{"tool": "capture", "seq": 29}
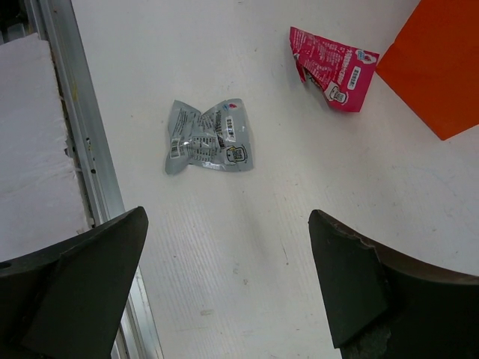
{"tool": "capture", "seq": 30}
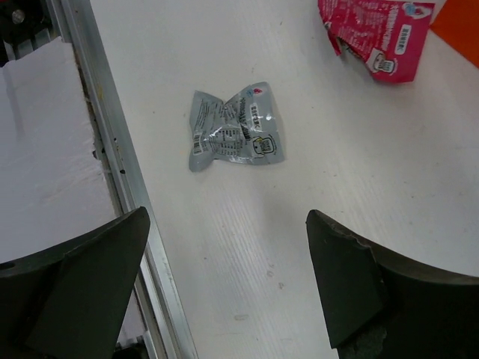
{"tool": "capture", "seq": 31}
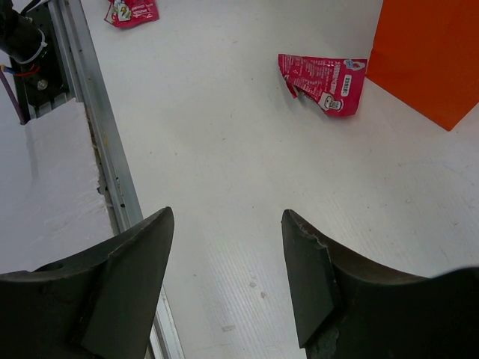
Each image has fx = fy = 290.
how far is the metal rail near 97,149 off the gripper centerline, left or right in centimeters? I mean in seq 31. About 20.2 centimeters to the left, I think.
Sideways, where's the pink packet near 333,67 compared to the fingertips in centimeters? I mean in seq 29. Maybe 10.9 centimeters to the right.
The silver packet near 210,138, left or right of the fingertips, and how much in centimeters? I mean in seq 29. Around 2.6 centimeters to the left.
